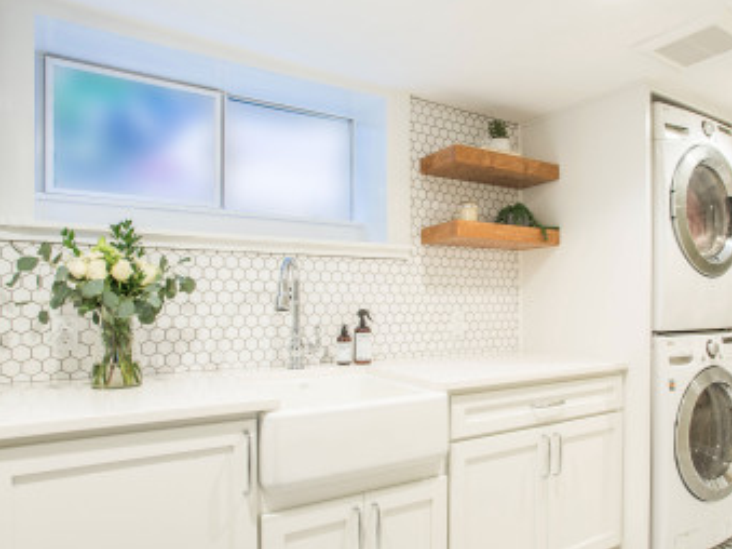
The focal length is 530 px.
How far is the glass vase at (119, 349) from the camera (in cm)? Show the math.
Endpoints: (115, 317), (115, 389)
True size ≈ 22.7 cm
Size in the image = 389 - 317 = 72 px
Distance = focal length · true size / size in the image = 530 · 22.7 / 72 = 167.1 cm
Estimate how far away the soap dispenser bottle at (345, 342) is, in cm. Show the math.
Endpoints: (344, 324), (343, 365)
True size ≈ 17.8 cm
Size in the image = √((344 - 343)² + (365 - 324)²) = 41 px
Distance = focal length · true size / size in the image = 530 · 17.8 / 41 = 230.1 cm
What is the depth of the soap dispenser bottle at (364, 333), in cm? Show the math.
Endpoints: (363, 308), (363, 364)
True size ≈ 24.5 cm
Size in the image = 364 - 308 = 56 px
Distance = focal length · true size / size in the image = 530 · 24.5 / 56 = 231.9 cm
